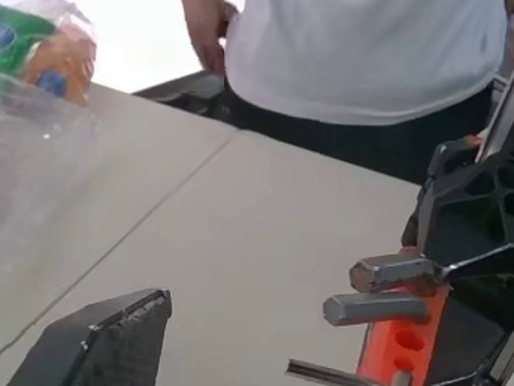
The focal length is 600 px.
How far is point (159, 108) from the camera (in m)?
0.730
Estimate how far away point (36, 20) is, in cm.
62.4
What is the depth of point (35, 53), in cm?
58.9
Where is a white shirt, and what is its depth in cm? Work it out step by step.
Pixel: (371, 24)
Opposite edges: (242, 13), (504, 13)
Span in pixels = 504 - 242 = 262 px
True span ~ 33.8 cm
Distance = focal length * true span / span in pixels = 600 * 33.8 / 262 = 77.4 cm
